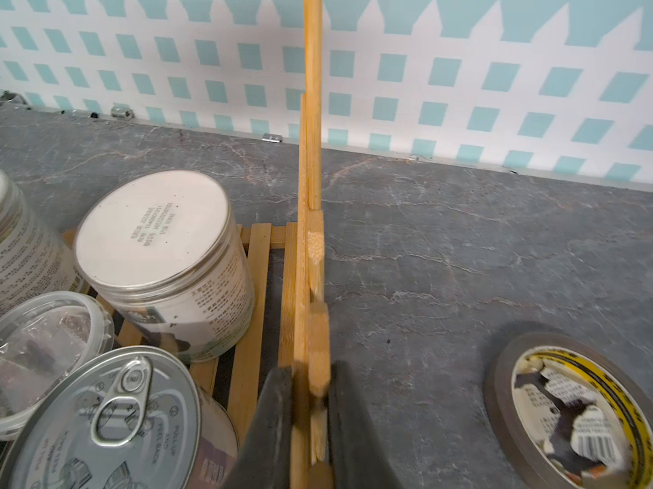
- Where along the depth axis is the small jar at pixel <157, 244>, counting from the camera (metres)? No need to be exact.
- Measured from the camera, the small jar at pixel <157, 244> is 0.17 metres away.
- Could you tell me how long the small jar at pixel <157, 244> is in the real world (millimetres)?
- The true length of the small jar at pixel <157, 244>, not its pixel size, is 125 millimetres.
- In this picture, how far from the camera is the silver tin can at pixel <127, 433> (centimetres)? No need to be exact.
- From the lens, the silver tin can at pixel <127, 433> is about 13 centimetres away.
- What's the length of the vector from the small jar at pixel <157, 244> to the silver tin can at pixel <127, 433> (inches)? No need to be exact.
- distance from the small jar at pixel <157, 244> to the silver tin can at pixel <127, 433> is roughly 3 inches
